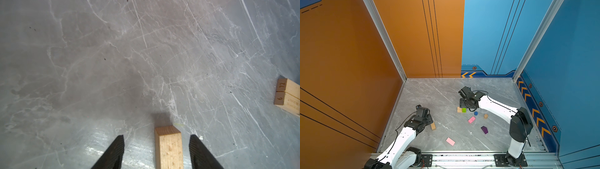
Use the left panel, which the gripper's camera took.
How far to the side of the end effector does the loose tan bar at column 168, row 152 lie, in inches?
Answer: Right: 0.6 inches.
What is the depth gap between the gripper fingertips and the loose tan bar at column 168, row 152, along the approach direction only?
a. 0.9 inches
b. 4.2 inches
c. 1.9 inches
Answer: a
